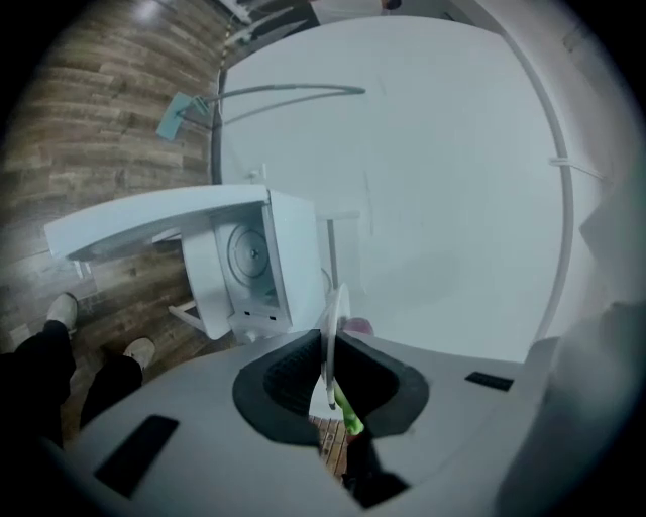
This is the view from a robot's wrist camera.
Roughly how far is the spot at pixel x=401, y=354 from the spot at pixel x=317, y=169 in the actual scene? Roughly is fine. ~65 centimetres.
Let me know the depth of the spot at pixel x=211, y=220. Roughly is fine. ~39 centimetres.
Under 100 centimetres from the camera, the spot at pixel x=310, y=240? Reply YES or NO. YES.
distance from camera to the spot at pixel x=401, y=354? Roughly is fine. ~7 centimetres.
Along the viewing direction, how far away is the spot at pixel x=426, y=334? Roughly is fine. ~60 centimetres.
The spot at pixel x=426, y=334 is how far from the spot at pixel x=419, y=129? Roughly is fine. ~89 centimetres.
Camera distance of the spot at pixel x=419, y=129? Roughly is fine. ~43 centimetres.
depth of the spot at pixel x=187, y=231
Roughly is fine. ~33 centimetres.
